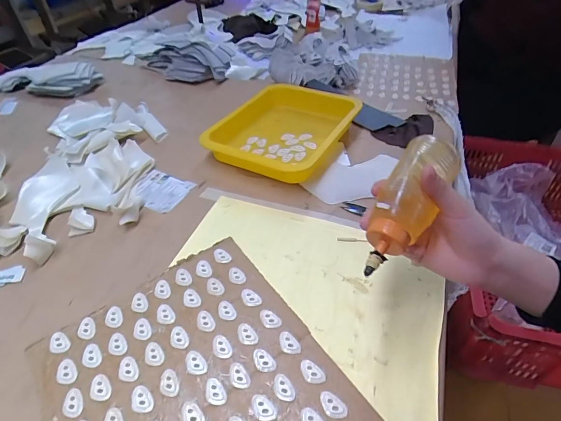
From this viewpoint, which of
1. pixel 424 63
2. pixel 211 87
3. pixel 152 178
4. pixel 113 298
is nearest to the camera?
pixel 113 298

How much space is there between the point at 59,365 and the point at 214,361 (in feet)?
0.487

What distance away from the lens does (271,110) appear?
656mm

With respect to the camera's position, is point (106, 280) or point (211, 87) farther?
point (211, 87)

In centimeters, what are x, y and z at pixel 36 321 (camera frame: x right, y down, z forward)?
(-26.4, 12.0, 38.1)

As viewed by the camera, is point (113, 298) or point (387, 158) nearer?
point (113, 298)

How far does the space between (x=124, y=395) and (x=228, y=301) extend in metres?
0.127

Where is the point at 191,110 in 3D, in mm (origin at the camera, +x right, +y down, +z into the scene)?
(-178, -201, 706)

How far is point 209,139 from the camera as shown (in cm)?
54.1

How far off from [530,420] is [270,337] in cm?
104.5

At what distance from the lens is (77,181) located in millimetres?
518

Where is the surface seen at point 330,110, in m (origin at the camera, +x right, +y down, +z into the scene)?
(0.093, -0.184, 0.649)

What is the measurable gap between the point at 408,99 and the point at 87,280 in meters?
0.680

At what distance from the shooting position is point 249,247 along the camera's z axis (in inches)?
17.39

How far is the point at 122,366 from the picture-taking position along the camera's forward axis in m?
0.338

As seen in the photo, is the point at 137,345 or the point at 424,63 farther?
the point at 424,63

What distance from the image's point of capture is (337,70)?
0.817m

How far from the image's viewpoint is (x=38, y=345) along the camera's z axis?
1.169 ft

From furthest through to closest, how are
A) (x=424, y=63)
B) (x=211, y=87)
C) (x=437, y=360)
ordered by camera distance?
1. (x=424, y=63)
2. (x=211, y=87)
3. (x=437, y=360)

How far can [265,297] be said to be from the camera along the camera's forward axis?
0.390m

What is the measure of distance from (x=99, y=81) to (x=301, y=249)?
650 millimetres

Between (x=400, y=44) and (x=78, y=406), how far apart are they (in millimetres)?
1117

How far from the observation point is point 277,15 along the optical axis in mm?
1182
